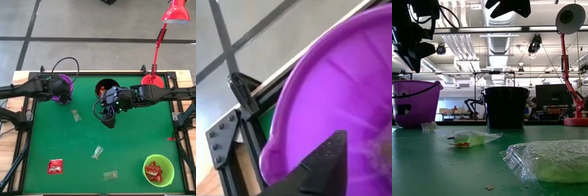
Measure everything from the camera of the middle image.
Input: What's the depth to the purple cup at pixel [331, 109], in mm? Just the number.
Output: 224
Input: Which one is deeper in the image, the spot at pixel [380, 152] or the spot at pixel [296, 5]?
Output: spot at pixel [296, 5]
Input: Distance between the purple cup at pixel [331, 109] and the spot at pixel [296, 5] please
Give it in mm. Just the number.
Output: 1497
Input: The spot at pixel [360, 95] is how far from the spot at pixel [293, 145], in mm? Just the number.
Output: 79
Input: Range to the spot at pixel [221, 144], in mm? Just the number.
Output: 390
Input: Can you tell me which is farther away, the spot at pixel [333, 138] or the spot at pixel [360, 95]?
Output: spot at pixel [360, 95]
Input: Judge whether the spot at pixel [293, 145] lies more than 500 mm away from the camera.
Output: Nope.
